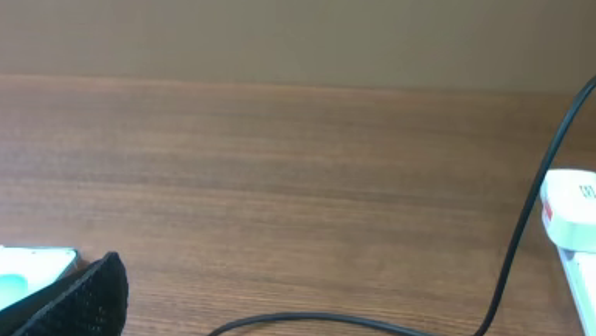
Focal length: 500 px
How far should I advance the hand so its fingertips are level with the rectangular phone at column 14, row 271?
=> approximately 186 mm
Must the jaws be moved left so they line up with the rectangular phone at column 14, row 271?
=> yep
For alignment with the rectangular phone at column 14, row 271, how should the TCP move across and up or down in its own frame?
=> left: 242 mm, down: 173 mm
